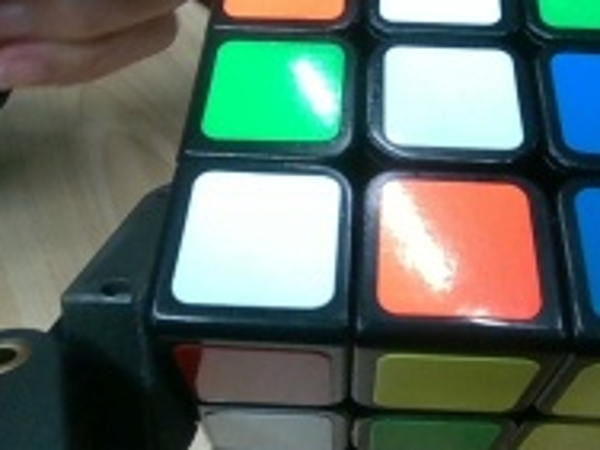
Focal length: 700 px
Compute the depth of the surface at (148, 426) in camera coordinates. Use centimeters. Approx. 6.7 cm.
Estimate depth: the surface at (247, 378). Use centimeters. Approx. 6.2 cm.
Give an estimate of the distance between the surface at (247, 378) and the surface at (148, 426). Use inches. Approx. 0.5 in.
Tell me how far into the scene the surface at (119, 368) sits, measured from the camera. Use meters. Approx. 0.065 m.
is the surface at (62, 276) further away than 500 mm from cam No.
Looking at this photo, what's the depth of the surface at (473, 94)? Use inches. Approx. 2.6 in.
